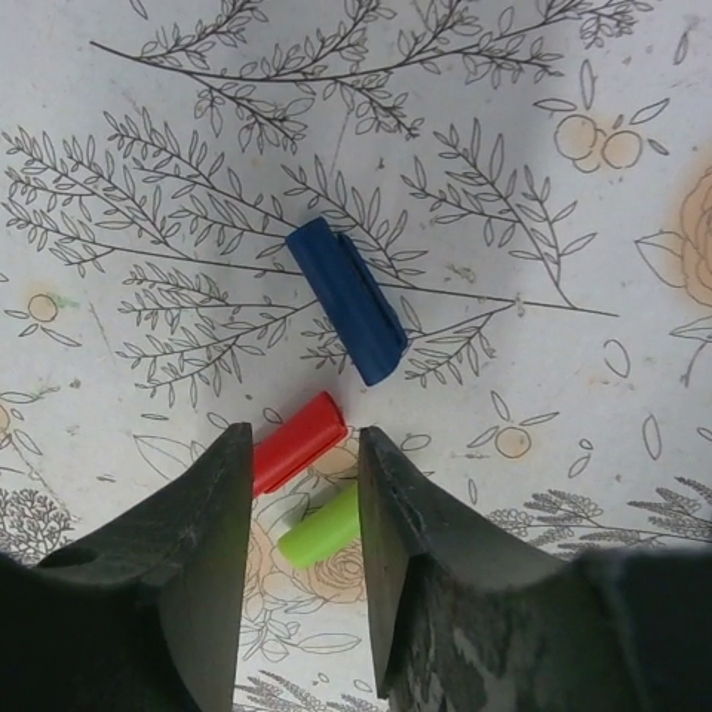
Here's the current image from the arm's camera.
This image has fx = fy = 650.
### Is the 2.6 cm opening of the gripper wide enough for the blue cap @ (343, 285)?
Yep.

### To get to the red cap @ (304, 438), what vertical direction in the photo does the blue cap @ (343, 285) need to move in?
Down.

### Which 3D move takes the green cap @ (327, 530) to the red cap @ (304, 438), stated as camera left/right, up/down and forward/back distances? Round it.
1 cm to the left, then 3 cm up, then 1 cm back.

